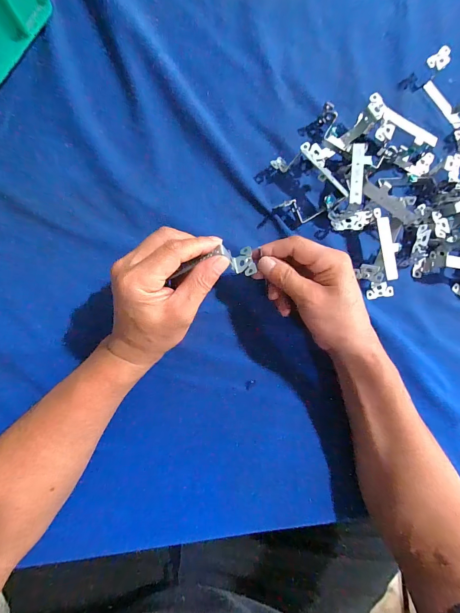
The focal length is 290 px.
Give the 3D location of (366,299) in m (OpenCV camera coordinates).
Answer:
(0.164, -0.009, 0.351)

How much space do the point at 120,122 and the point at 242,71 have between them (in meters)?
0.152

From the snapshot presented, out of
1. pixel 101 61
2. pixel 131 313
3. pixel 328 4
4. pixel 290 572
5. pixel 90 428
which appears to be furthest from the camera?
pixel 290 572

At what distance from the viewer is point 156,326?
24.0cm

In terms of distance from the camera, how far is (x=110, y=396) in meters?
0.262

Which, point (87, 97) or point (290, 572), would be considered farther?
point (290, 572)

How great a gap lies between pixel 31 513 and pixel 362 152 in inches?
18.34

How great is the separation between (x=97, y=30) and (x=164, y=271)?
0.298 meters

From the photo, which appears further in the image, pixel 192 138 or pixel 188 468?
pixel 188 468

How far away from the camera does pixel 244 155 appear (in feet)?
1.108

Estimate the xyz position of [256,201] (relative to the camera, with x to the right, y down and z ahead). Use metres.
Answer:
(0.030, -0.122, 0.338)

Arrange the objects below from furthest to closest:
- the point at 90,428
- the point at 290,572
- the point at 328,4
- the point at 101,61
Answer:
the point at 290,572
the point at 328,4
the point at 101,61
the point at 90,428

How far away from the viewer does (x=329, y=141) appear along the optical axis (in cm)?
34.5

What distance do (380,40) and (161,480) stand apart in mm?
605

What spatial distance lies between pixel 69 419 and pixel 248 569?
0.353 metres

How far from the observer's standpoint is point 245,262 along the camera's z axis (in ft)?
0.883

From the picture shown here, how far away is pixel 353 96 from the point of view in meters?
0.355

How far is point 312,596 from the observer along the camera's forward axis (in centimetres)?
40.8

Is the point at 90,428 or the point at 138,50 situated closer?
the point at 90,428

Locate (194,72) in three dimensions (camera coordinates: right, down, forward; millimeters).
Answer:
(-40, -262, 328)

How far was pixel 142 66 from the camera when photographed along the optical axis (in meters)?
0.320

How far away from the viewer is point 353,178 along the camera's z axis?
321mm

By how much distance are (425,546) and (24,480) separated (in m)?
0.357
